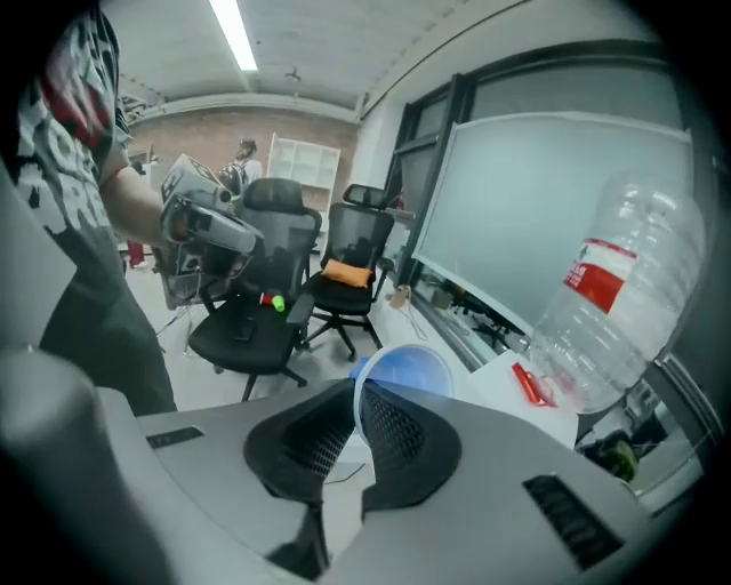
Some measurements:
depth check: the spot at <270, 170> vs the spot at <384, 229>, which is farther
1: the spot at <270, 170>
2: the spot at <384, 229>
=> 1
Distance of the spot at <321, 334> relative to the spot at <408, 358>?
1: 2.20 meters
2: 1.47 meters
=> 2
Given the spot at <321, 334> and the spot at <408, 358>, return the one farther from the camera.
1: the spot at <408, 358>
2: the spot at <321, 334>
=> 2
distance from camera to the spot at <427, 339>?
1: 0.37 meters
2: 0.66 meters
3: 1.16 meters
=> 3
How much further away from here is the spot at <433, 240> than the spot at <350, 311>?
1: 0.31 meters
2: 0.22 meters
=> 1
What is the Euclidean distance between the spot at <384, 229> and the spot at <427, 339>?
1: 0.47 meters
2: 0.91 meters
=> 2
